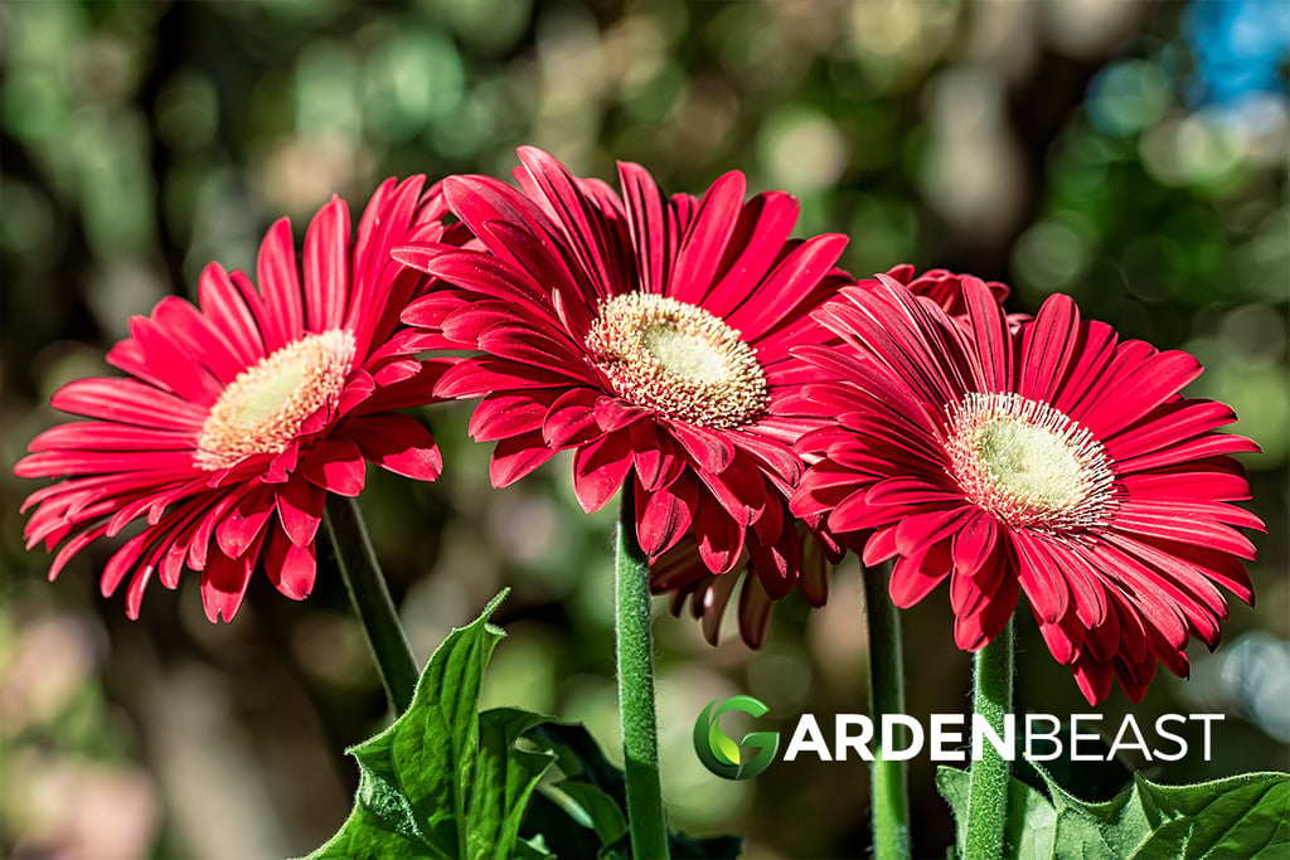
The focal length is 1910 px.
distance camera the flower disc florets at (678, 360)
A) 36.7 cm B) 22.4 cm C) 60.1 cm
A

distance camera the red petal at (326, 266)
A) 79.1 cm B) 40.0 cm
B

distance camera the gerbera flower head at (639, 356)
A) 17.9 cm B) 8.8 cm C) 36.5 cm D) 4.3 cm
C

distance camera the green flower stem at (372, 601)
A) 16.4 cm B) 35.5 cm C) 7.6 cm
B

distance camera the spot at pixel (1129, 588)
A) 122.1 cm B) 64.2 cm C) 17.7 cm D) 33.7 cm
D

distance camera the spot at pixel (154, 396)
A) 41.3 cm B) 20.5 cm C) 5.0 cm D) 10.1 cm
A

